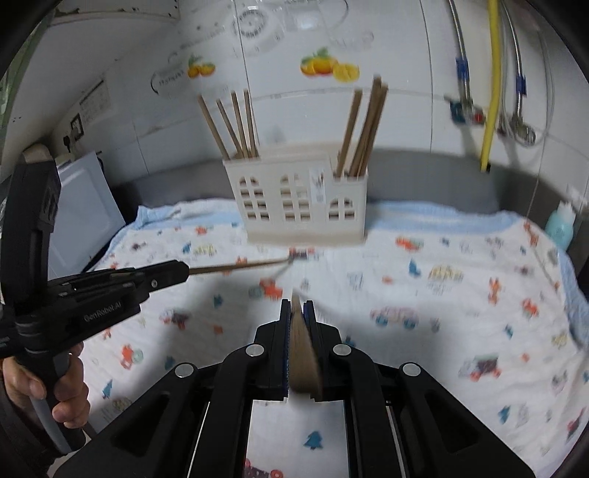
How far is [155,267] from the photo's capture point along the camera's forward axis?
0.152 meters

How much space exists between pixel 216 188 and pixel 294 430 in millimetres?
452

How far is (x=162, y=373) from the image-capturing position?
0.667 ft

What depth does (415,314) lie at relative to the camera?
22.8 centimetres

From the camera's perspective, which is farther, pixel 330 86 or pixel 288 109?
pixel 288 109

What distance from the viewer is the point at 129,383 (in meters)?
0.188

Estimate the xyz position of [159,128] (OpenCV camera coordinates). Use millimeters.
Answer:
(-316, -285, 406)

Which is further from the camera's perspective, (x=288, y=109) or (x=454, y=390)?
(x=288, y=109)

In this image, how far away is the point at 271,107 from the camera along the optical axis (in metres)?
0.356

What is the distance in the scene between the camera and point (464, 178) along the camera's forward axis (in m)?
0.330

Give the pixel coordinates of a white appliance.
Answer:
(85, 217)

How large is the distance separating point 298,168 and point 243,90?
9.14 inches

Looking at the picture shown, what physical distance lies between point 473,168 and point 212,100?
529 millimetres

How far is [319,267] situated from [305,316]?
203 mm

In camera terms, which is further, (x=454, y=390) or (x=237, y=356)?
(x=454, y=390)

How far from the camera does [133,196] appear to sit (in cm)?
51.6

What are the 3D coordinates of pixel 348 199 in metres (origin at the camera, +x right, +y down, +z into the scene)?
(0.073, -0.068, 0.290)

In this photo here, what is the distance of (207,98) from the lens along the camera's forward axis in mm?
354
